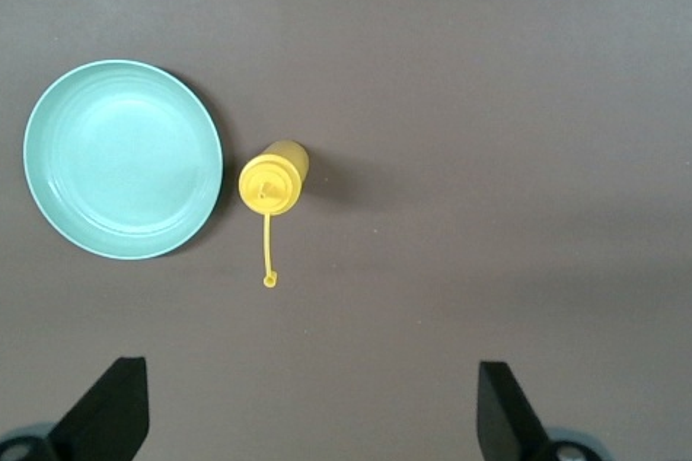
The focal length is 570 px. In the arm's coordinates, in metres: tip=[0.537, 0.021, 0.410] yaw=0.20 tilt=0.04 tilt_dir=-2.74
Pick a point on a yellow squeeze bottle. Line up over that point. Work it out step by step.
Yellow squeeze bottle: pixel (271, 180)
Going straight down, the gripper lands at: (355, 175)
Error right in the picture ≈ -0.058 m
Error up in the picture ≈ 0.019 m
Picture right, in the arm's axes = (cos(yaw), sin(yaw)) = (cos(0.20), sin(0.20)) = (0.980, 0.199)
Picture up, in the arm's axes = (-sin(yaw), cos(yaw)) = (-0.199, 0.980)
Move = error right · picture right + error up · picture up = -0.058 · (0.980, 0.199) + 0.019 · (-0.199, 0.980) = (-0.061, 0.007) m
New position = tip + move = (0.537, 0.021) + (-0.061, 0.007) = (0.476, 0.028) m
Distance to move = √((-0.061)² + 0.007²) = 0.061 m
Lined up before the move (within 0.02 m)? 0.061 ≥ 0.02, so no
